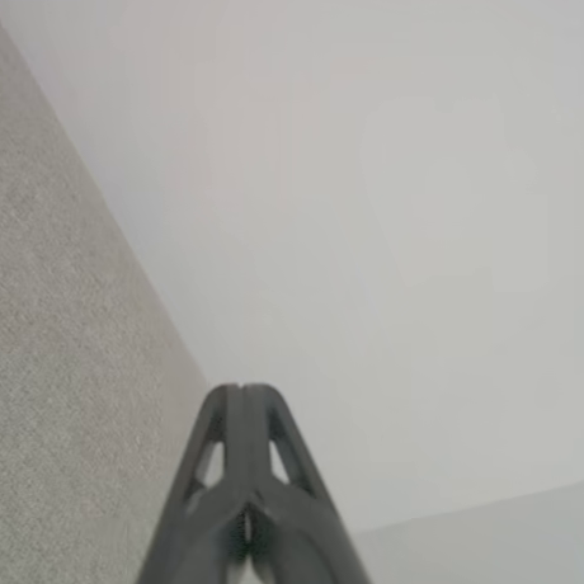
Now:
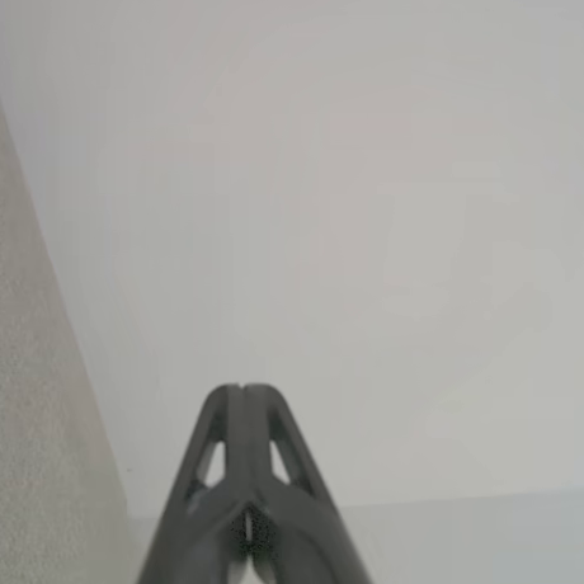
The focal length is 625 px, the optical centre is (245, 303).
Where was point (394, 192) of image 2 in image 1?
[483, 176]
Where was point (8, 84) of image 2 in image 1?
[105, 176]
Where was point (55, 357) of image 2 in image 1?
[196, 407]
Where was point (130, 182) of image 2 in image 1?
[229, 233]
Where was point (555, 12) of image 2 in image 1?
out of view
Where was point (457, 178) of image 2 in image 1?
[545, 146]
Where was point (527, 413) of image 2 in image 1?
out of view
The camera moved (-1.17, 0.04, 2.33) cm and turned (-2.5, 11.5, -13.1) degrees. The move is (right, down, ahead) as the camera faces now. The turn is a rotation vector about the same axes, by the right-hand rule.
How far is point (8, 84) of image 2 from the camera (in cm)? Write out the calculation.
Match in image 1: (105, 176)
Lens distortion: small
Without the rotation = (105, 176) rotated by (2.5, -11.5, 13.1) degrees = (3, 93)
Parallax in y = 93 - 84 = 9 px, too small to triangulate
Depth by eye ≈ 53.7 cm
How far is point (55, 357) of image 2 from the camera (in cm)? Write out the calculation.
Match in image 1: (196, 407)
Lens distortion: small
Without the rotation = (196, 407) rotated by (2.5, -11.5, 13.1) degrees = (47, 354)
Parallax in x = 47 - 55 = -8 px, too small to triangulate
Depth by eye ≈ 41.2 cm
